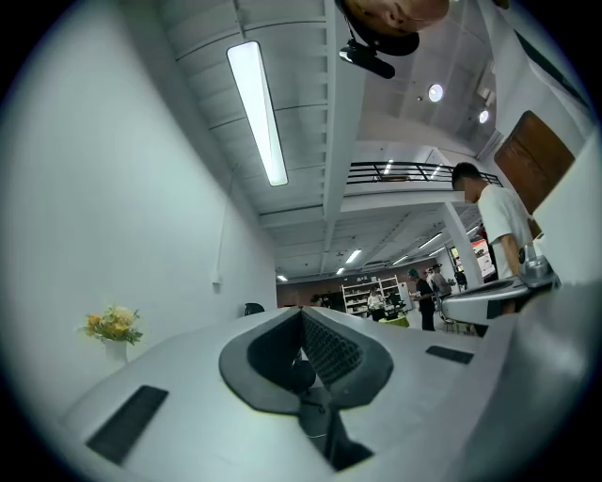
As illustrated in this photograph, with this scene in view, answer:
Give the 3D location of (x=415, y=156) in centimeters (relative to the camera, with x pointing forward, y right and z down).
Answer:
(283.0, 304.2, -217.6)

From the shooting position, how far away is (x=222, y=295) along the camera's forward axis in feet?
3.536

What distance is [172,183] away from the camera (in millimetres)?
671

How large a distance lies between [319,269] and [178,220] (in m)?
4.684

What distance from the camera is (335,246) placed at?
13.844 ft

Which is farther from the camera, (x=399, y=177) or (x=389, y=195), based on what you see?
(x=399, y=177)

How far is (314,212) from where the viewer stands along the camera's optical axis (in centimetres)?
243.6

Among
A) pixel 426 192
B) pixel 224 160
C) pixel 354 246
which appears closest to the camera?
pixel 224 160

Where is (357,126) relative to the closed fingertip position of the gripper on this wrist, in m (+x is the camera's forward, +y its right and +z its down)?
(0.909, 0.505, -1.056)

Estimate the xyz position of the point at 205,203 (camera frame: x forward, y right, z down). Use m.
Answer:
(1.021, -0.778, -0.287)

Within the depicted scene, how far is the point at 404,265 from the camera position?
4.975 meters

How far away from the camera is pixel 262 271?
2.310m

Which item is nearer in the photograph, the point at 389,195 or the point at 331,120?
the point at 331,120

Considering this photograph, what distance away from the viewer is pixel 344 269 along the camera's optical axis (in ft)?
16.587

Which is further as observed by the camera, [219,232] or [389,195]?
[389,195]

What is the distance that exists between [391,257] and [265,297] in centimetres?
536.1

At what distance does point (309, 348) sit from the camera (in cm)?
9.2

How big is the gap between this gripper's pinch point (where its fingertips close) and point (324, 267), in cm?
515.3

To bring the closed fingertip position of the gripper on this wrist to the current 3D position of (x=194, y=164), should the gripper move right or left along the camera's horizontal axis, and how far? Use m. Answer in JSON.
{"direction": "left", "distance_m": 0.831}

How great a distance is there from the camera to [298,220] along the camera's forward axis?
2.423m

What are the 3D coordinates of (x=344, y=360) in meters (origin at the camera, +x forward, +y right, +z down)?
(0.060, 0.024, 0.065)

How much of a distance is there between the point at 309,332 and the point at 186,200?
1109mm

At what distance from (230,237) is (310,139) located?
135.2 cm

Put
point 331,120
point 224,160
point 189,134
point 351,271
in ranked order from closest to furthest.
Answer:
point 189,134, point 331,120, point 224,160, point 351,271

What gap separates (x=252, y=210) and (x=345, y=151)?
1583 mm

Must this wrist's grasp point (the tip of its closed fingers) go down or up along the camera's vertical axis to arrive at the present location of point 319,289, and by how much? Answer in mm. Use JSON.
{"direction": "down", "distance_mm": 1857}

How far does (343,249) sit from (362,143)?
10.067 ft
